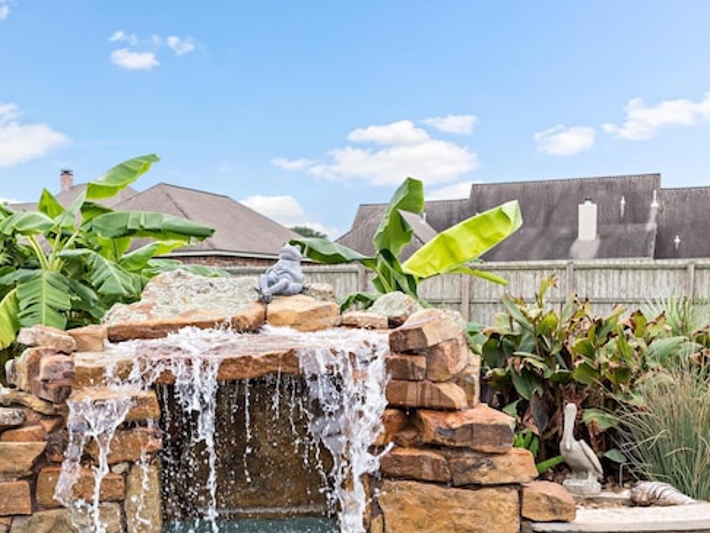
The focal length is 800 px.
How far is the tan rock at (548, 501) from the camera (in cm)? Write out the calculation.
Edges: (520, 502), (576, 502)
Real span ≈ 34.7 cm
Span in the image = 576 − 520 = 56 px
Distance from the camera = focal length × real span ÷ span in the image = 800 × 34.7 ÷ 56 = 495.7 cm
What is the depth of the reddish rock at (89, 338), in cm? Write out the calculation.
Edges: (68, 334), (107, 334)
Real span ≈ 26.2 cm
Span in the image = 107 − 68 = 39 px
Distance from the camera = focal length × real span ÷ span in the image = 800 × 26.2 ÷ 39 = 537.4 cm
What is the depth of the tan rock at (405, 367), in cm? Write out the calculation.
Edges: (386, 366), (426, 367)
Real span ≈ 25.3 cm
Span in the image = √((426 − 386)² + (367 − 366)²) = 40 px
Distance from the camera = focal length × real span ÷ span in the image = 800 × 25.3 ÷ 40 = 506.0 cm
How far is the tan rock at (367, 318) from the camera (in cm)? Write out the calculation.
Edges: (340, 318), (388, 321)
Real span ≈ 34.8 cm
Span in the image = √((388 − 340)² + (321 − 318)²) = 48 px
Distance from the camera = focal length × real span ÷ span in the image = 800 × 34.8 ÷ 48 = 580.0 cm
